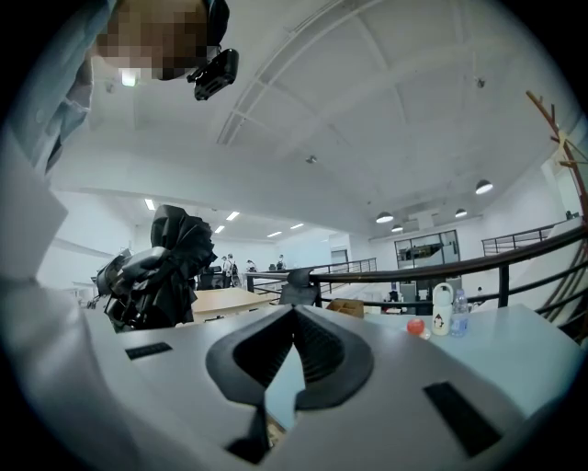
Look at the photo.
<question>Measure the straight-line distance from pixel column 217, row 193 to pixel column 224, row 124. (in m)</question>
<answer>1.180 meters</answer>
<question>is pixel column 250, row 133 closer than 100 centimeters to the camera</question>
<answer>no</answer>
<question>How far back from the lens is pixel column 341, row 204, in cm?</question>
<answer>446.7 centimeters</answer>
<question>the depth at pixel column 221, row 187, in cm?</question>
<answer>216.2 centimeters</answer>
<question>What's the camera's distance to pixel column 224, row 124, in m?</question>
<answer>1.757 meters</answer>
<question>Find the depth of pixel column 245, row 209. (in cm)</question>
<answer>243.2 centimeters</answer>
